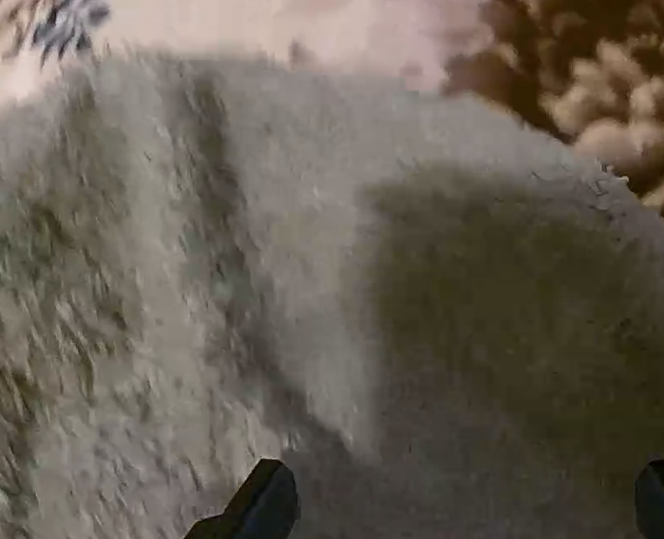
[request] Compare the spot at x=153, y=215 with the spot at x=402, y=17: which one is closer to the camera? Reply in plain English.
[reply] In the comparison between the spot at x=153, y=215 and the spot at x=402, y=17, the closer to the camera is the spot at x=153, y=215.
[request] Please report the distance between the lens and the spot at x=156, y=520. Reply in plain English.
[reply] Along the camera's viewing axis, the spot at x=156, y=520 is 0.18 metres out.
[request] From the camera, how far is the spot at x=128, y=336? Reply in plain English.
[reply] The camera is separated from the spot at x=128, y=336 by 0.20 metres.
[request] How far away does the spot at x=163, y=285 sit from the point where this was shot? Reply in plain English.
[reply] Measured from the camera, the spot at x=163, y=285 is 0.20 metres away.
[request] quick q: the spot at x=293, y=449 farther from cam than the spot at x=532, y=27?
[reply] no
